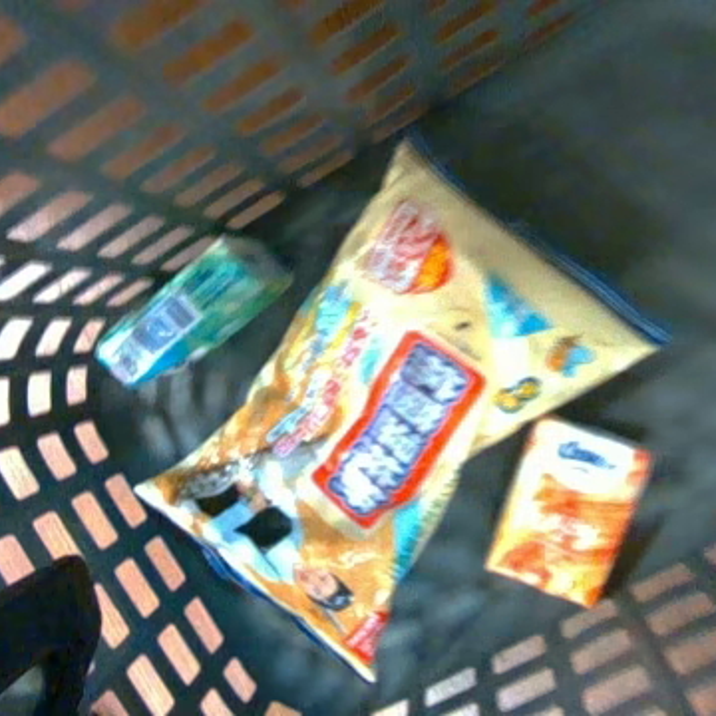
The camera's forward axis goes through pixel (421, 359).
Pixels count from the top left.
To reach the yellow packet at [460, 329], what x, y, z offset in m should be added to the fingertip position? Axes are the camera's: x forward, y left, z up.
0.143, -0.016, 0.045
hey, could you tell me where the small orange card is compared to the gripper's fingertips? i'd like x, y, z in m, with the camera's axes being x forward, y left, z up.
0.182, -0.070, -0.021
